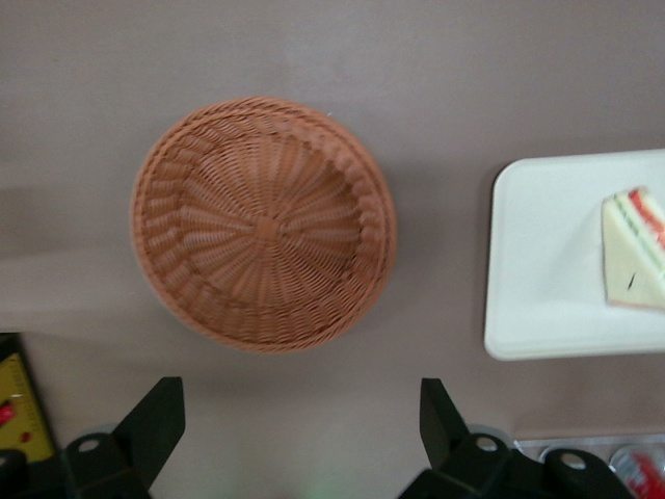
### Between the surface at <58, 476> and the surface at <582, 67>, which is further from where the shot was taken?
The surface at <582, 67>.

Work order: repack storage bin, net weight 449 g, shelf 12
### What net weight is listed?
449 g

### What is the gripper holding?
Nothing.

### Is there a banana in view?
No, there isn't.

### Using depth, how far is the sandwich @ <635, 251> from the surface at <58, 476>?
About 0.541 m.

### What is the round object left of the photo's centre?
It is a brown woven basket.

